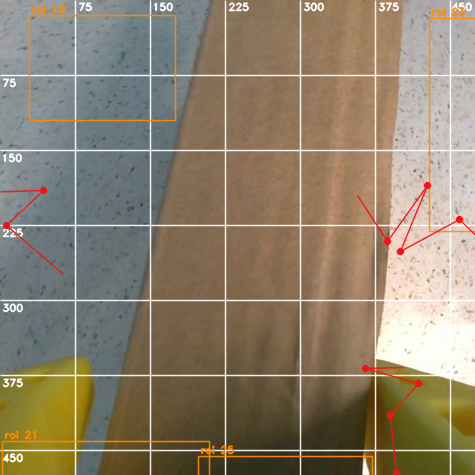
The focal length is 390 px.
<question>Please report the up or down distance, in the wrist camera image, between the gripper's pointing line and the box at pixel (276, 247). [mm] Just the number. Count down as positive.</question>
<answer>-32</answer>
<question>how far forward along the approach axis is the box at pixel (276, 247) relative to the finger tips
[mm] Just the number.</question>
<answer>8</answer>
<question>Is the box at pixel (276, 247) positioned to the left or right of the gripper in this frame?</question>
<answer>right</answer>
